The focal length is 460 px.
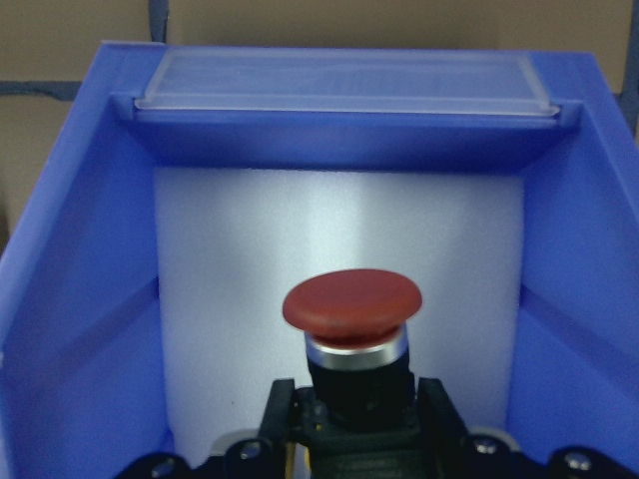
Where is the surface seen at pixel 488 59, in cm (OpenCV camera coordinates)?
(6.8, -7.4, 18.9)

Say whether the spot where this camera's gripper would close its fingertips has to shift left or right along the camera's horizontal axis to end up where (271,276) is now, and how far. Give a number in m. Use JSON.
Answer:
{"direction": "left", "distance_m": 0.036}

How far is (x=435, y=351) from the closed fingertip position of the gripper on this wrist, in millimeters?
84

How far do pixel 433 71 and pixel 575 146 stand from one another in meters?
0.06

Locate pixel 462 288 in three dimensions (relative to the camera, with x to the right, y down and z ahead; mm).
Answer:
(68, 24, 224)

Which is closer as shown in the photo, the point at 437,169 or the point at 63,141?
the point at 63,141

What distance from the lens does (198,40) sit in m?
0.23

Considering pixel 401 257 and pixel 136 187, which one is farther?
pixel 401 257

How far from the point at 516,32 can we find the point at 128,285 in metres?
0.22

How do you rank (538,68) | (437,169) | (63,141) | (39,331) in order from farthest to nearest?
(437,169) → (538,68) → (63,141) → (39,331)

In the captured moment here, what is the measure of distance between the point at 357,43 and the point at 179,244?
0.13m

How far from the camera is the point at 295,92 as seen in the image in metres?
0.18

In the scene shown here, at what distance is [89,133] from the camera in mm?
161

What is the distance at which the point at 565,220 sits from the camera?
7.23 inches

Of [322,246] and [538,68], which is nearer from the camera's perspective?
[538,68]

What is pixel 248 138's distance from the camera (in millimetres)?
188

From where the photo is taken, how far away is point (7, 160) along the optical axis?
247 millimetres

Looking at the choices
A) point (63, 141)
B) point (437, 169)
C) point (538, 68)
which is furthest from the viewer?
point (437, 169)

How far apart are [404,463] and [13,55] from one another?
26.3cm

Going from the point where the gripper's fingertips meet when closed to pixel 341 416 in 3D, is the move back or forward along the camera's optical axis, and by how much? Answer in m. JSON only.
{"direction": "back", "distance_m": 0.033}

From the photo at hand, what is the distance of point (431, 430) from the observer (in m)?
0.12

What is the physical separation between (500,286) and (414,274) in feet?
0.14

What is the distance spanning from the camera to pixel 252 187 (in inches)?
8.54

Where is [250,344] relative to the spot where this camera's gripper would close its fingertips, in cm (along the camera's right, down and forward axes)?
(-4.8, -0.5, 7.2)

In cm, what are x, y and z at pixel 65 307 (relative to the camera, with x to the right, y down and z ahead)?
(-8.2, 2.2, 14.8)

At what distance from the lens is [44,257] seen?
0.14 meters

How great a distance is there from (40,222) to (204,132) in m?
0.07
